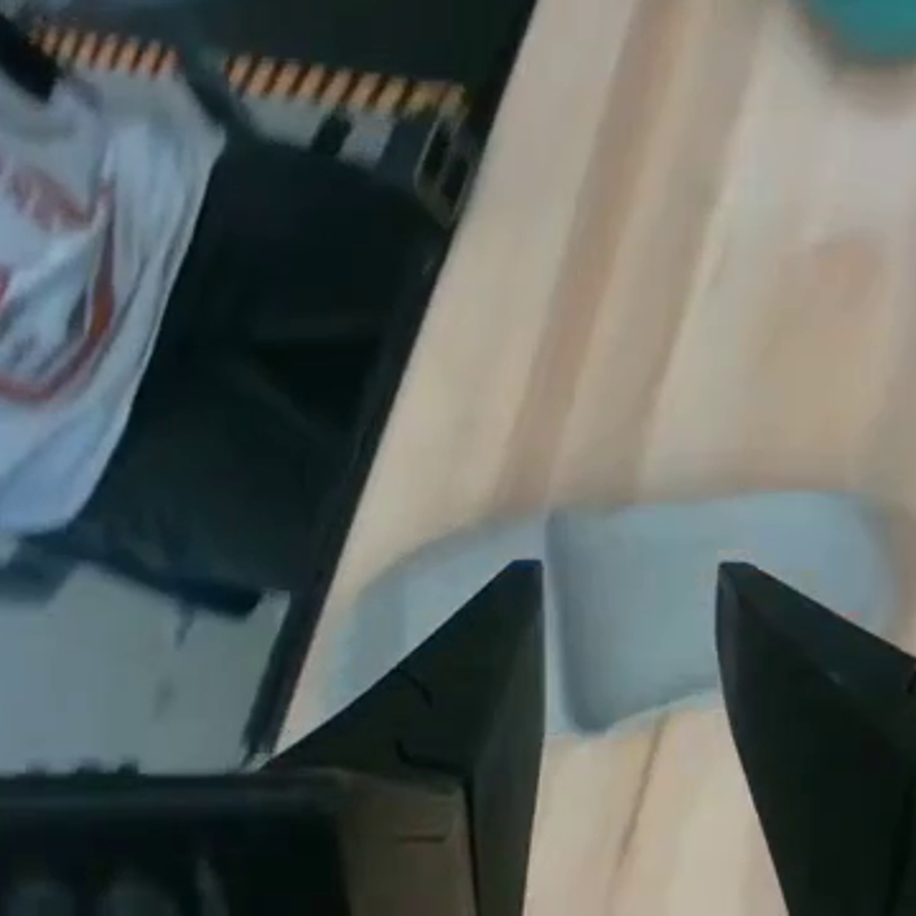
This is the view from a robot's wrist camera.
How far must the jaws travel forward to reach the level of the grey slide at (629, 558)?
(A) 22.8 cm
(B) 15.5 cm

(A) 22.8 cm

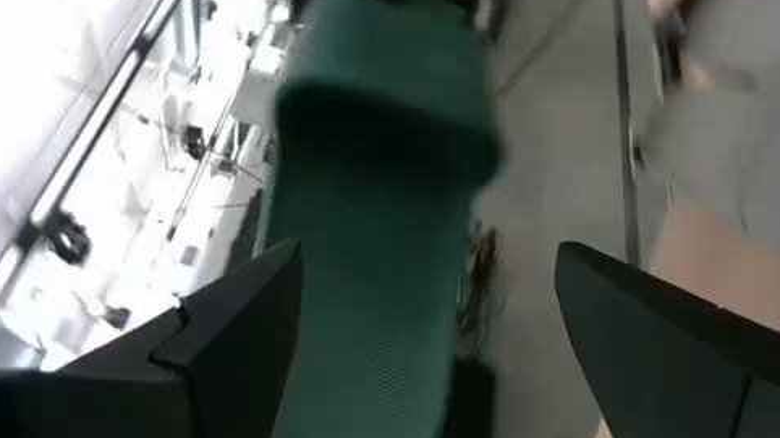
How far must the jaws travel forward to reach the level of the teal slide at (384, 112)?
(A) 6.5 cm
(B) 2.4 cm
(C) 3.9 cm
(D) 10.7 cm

(D) 10.7 cm

